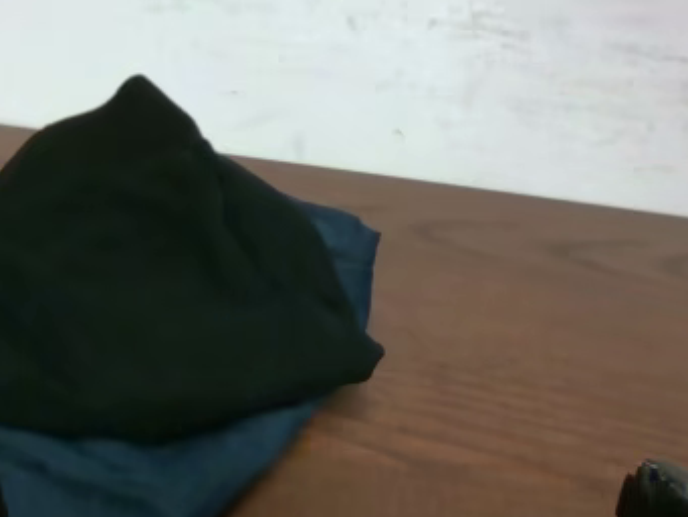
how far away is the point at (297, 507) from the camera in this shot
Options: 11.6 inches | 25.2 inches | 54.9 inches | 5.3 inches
11.6 inches
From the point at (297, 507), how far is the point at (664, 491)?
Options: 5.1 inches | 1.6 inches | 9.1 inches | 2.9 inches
9.1 inches
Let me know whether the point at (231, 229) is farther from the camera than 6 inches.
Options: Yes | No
Yes
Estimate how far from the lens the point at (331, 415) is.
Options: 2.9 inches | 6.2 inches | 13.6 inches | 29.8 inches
13.6 inches
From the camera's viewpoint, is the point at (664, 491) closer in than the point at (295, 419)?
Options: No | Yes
Yes
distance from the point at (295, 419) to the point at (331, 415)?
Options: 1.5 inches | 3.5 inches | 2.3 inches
2.3 inches
